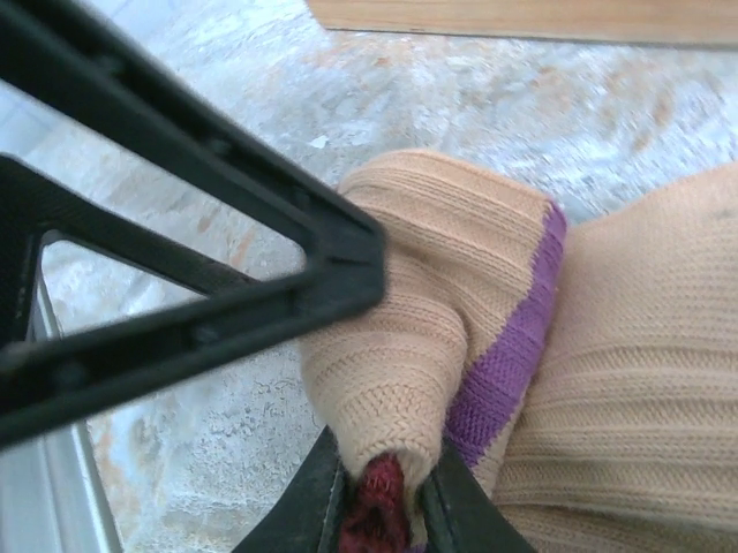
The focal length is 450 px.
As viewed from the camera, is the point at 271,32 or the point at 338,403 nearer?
the point at 338,403

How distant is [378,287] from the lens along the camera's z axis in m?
0.077

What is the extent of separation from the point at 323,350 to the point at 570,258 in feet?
0.219

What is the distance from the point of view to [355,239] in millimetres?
76

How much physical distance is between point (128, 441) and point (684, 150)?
0.707 ft

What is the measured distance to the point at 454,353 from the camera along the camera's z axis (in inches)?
3.53

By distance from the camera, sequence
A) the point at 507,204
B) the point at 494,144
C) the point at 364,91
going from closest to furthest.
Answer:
the point at 507,204 → the point at 494,144 → the point at 364,91

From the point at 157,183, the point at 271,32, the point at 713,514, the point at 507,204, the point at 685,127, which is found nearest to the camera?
the point at 713,514

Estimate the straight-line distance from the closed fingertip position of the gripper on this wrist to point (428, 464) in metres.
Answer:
0.026

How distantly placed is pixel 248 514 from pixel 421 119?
161 mm

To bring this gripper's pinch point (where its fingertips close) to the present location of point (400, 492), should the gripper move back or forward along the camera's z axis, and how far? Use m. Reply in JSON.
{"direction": "back", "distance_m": 0.024}

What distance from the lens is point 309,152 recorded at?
22.0 centimetres

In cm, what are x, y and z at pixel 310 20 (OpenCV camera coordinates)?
(-4.3, -17.7, 30.7)

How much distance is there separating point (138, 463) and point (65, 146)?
1.308 feet

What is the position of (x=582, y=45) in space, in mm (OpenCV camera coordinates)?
(79, -88, 169)

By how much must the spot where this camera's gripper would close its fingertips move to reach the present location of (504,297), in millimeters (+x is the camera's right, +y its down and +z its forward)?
(26, -30, 1)

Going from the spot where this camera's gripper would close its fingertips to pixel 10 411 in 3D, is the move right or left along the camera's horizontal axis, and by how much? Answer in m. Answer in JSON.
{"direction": "left", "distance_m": 0.035}

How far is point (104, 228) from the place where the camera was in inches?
4.51

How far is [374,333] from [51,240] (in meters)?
0.087

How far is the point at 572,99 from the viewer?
157 millimetres

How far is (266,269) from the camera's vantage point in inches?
7.42

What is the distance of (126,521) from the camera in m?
0.154

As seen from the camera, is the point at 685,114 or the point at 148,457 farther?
the point at 148,457

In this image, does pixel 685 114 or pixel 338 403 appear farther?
pixel 685 114

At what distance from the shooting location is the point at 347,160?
0.663ft

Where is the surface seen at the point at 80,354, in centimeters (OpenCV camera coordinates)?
(-3.0, 0.8, 4.6)

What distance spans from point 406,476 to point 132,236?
0.093 m
